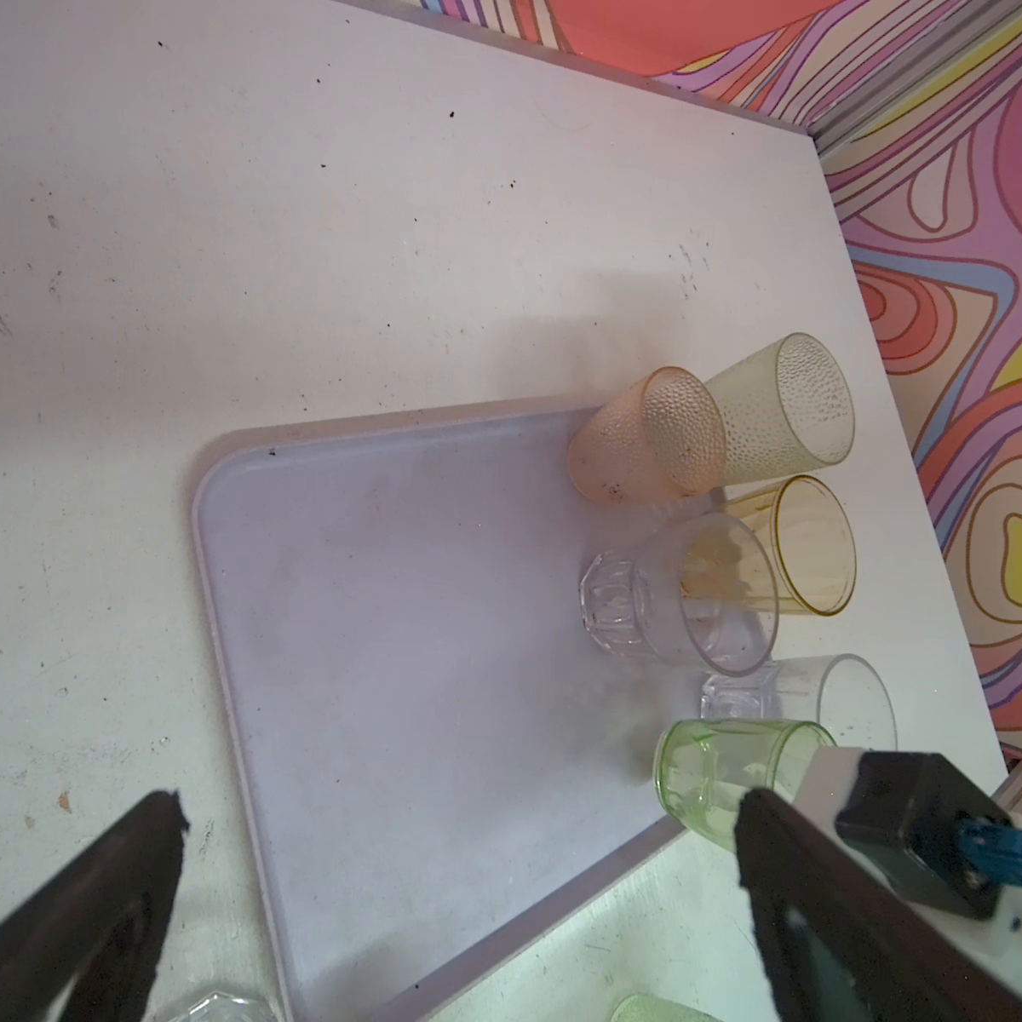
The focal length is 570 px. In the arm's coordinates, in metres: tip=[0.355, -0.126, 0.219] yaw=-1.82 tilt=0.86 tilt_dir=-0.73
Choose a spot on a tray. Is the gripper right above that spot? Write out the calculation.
Tray: pixel (445, 739)
Where the gripper would land: (245, 730)
Offset right in the picture ≈ 0.106 m
Offset up in the picture ≈ -0.009 m
Picture right, in the arm's axes = (cos(yaw), sin(yaw)) = (cos(-1.82), sin(-1.82)) = (-0.247, -0.969)
Picture up, in the arm's axes = (-sin(yaw), cos(yaw)) = (0.969, -0.247)
Move = offset right × picture right + offset up × picture up = 0.106 × (-0.247, -0.969) + (-0.009) × (0.969, -0.247) = (-0.035, -0.100) m
Target = tip + move = (0.355, -0.126) + (-0.035, -0.100) = (0.320, -0.226) m
Distance to move = √((-0.035)² + (-0.100)²) = 0.106 m
Lined up (within 0.02 m)? 0.106 ≥ 0.02, so no
